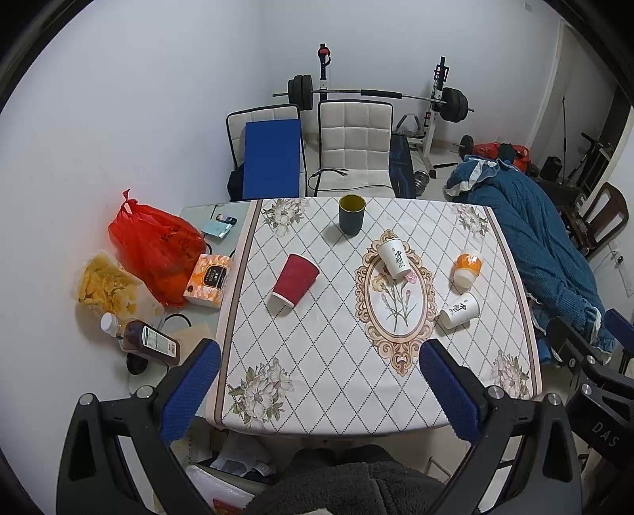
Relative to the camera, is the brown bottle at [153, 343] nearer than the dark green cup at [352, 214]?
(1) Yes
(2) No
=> (1) Yes
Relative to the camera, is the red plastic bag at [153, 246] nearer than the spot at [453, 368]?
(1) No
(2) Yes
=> (1) No
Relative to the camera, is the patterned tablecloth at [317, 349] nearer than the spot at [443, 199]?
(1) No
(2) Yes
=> (2) Yes
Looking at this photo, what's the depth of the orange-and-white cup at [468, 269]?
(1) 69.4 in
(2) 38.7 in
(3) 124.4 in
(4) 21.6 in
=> (4) 21.6 in
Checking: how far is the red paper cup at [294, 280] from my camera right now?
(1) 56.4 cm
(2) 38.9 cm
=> (1) 56.4 cm
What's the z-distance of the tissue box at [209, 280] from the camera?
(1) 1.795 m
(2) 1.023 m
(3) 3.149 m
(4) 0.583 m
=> (4) 0.583 m
